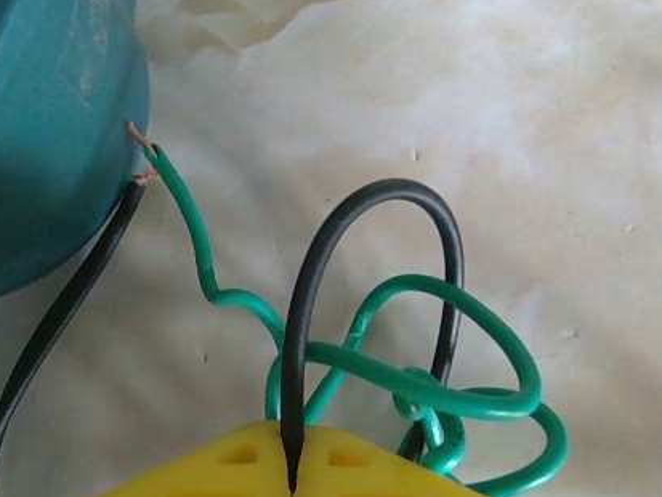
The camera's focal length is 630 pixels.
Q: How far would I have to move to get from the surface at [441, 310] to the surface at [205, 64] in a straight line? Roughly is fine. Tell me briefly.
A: Around 0.07 m.
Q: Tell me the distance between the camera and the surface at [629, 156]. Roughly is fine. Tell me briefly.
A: Looks like 0.12 m.
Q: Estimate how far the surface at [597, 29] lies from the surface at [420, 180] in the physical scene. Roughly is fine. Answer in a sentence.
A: They're about 0.05 m apart.
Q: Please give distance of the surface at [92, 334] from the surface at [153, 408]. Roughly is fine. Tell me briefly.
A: Around 0.02 m, point to point.
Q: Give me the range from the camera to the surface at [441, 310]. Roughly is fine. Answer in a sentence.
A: It's roughly 0.12 m from the lens.
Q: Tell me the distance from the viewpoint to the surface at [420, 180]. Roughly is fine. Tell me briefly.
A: 0.13 m or so.
